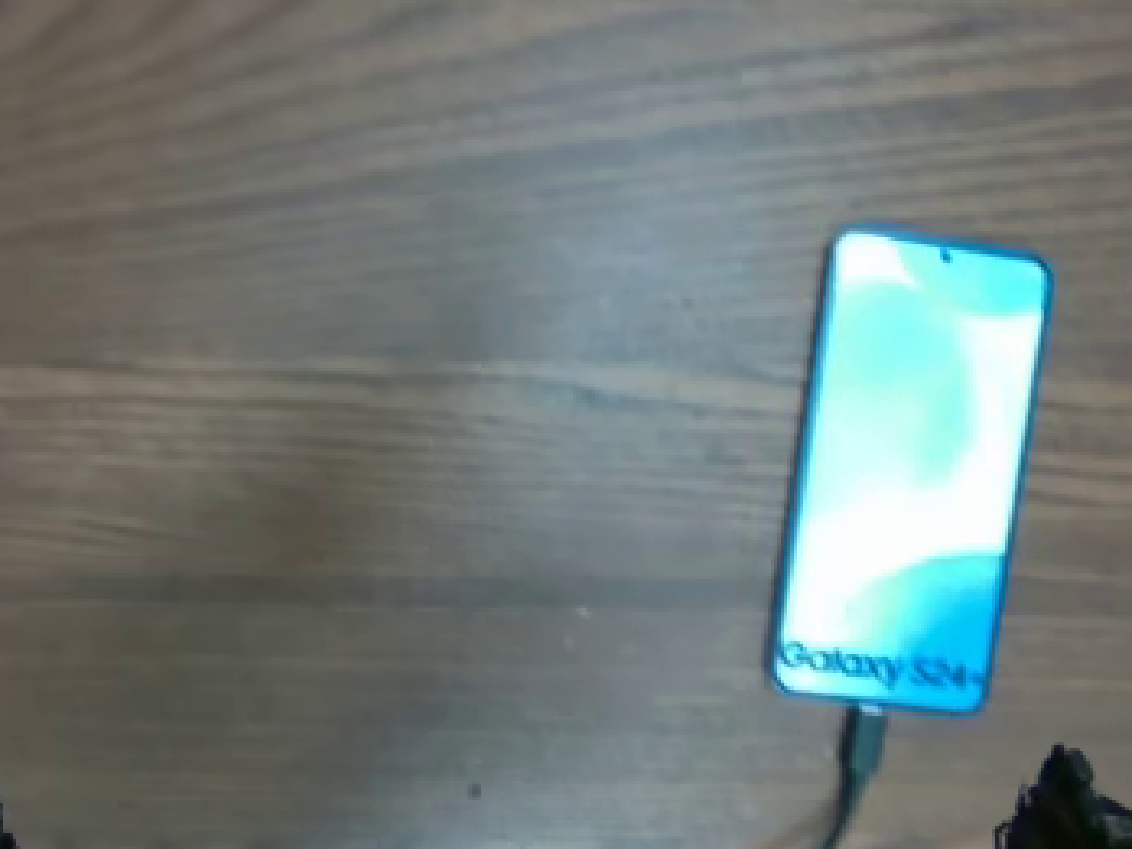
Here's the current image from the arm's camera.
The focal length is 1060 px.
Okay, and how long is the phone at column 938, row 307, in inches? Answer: 6.2 inches
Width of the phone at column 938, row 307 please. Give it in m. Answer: 0.076 metres
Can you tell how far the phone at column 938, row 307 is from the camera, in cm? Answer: 35.4 centimetres
